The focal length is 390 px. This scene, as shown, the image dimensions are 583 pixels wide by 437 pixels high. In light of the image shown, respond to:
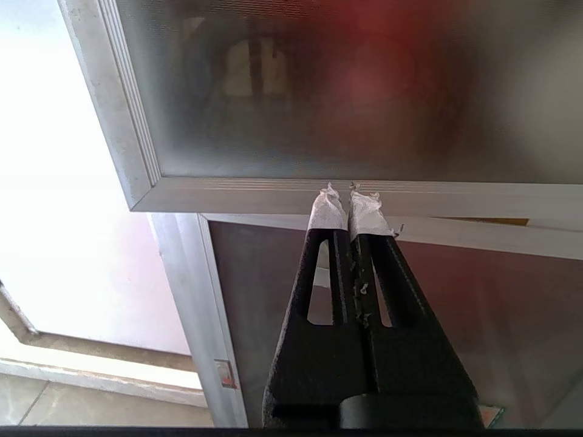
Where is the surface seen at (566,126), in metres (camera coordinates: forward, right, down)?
(0.296, 0.216, -0.073)

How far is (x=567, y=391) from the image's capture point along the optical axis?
504 millimetres

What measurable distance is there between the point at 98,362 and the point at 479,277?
3.511 ft

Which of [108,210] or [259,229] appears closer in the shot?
[259,229]

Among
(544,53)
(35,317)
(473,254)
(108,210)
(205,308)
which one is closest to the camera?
(544,53)

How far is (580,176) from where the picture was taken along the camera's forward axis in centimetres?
31.7

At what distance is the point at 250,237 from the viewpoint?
42.7 centimetres

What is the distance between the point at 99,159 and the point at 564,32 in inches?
26.32

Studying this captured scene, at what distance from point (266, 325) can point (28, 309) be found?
0.854 metres

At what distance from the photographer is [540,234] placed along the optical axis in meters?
0.345

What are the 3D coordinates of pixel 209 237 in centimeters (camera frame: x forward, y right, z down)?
(43.5, -9.0, 2.0)

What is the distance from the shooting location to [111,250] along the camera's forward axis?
2.733 feet

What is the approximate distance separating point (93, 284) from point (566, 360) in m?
0.922

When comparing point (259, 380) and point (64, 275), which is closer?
point (259, 380)

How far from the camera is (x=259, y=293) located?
18.97 inches

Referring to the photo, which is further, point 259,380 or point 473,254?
point 259,380

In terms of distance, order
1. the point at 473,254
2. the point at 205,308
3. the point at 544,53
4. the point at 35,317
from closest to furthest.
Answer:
the point at 544,53
the point at 473,254
the point at 205,308
the point at 35,317

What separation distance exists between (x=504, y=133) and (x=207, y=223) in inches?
11.61

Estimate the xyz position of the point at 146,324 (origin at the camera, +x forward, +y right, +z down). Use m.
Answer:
(0.990, -0.360, 0.263)

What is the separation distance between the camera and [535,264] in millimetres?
374

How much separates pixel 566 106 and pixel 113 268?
0.859m

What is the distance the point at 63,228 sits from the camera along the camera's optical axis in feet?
2.682

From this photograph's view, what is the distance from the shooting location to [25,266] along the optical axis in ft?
3.066
